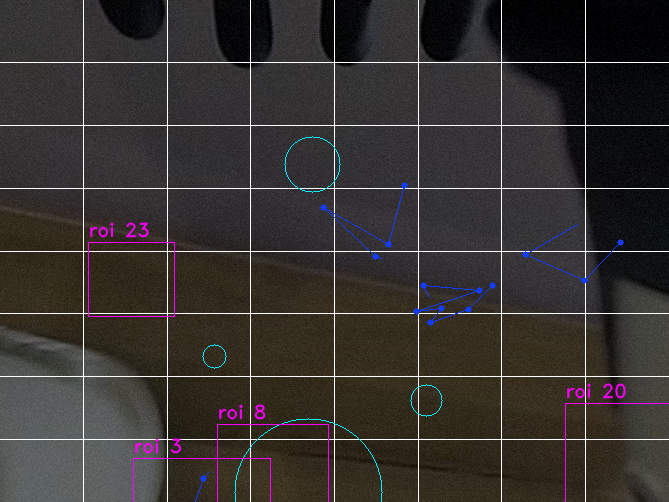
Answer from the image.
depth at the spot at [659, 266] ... 76 millimeters
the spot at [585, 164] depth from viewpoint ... 73 millimeters
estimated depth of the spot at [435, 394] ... 347 millimeters
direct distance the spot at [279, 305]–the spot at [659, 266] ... 239 millimeters
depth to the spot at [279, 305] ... 306 millimeters
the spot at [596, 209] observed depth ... 77 millimeters
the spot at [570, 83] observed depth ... 66 millimeters
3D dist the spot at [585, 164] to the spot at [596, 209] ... 7 millimeters
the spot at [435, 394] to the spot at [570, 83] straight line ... 297 millimeters
